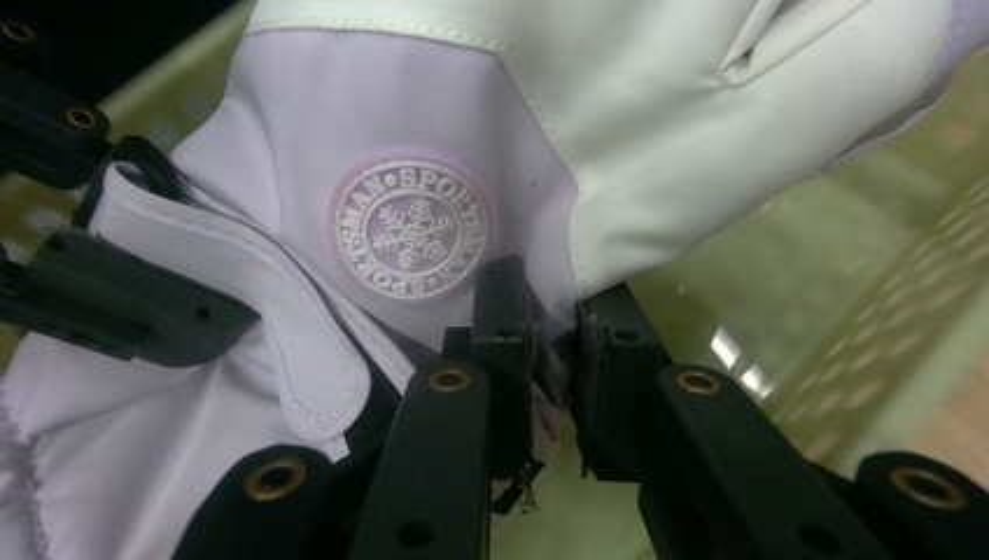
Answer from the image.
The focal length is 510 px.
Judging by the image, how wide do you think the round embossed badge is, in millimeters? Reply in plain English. Around 27 mm across.
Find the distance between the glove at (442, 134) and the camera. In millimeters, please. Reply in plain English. 80 mm from the camera.
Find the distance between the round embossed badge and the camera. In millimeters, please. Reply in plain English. It's 86 mm away.
